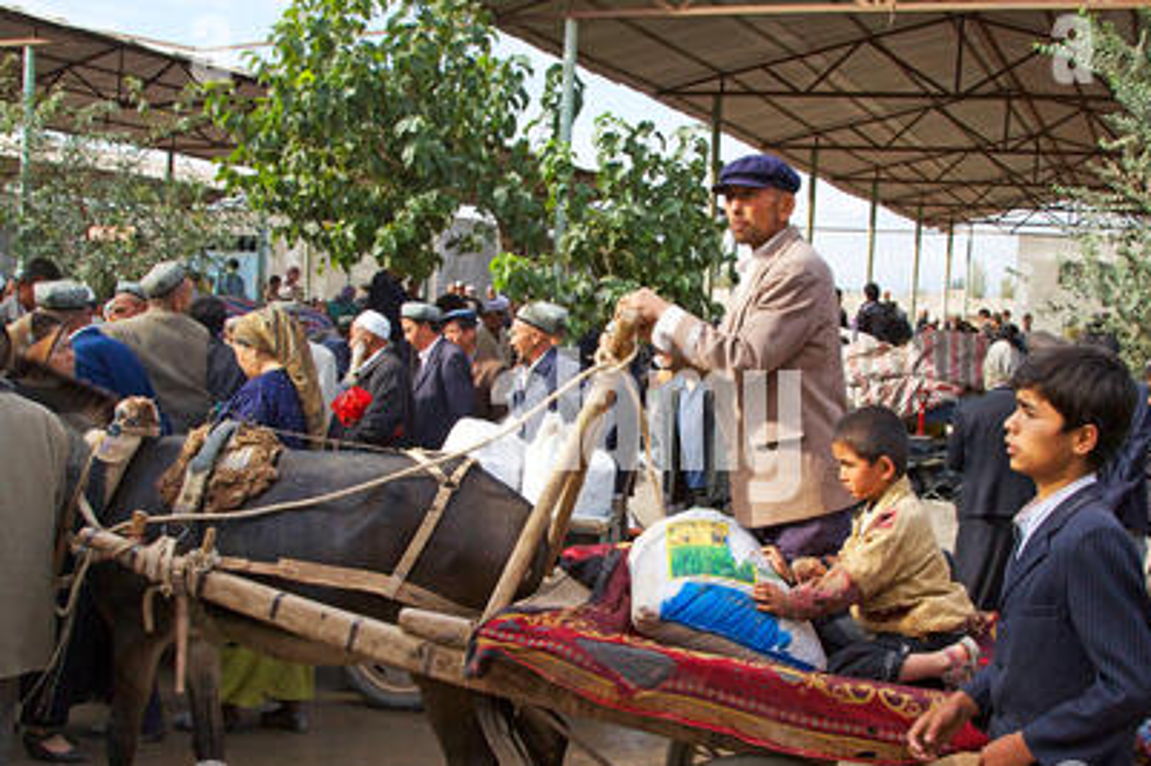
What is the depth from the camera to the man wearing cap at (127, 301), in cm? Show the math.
Opposite edges: (105, 306), (146, 306)
True size across the view ≈ 25.0 cm
Apparent size = 146 - 105 = 41 px
Focal length ≈ 1210 px
Distance = focal length × true size / apparent size = 1210 × 25.0 / 41 = 737.8 cm
